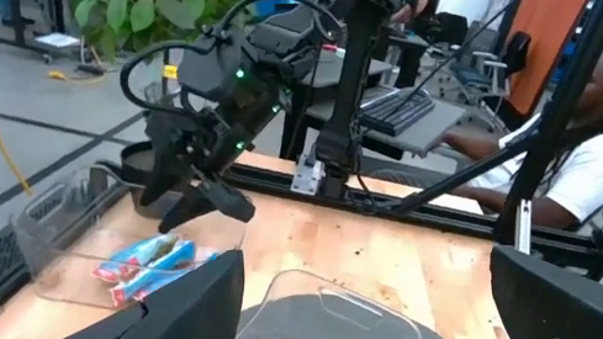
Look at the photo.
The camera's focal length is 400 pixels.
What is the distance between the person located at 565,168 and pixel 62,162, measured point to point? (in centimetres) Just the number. 265.9
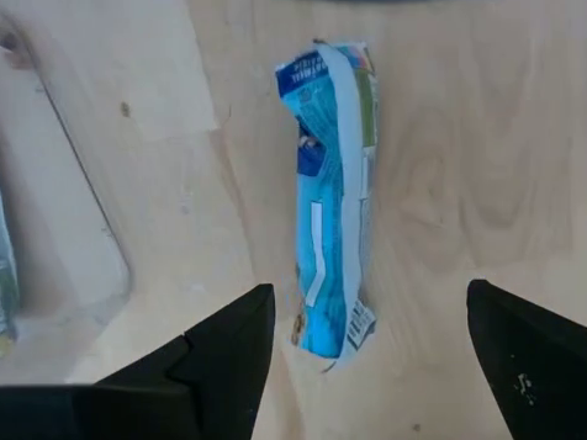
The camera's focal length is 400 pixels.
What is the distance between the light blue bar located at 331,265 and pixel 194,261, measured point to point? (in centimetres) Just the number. 7.2
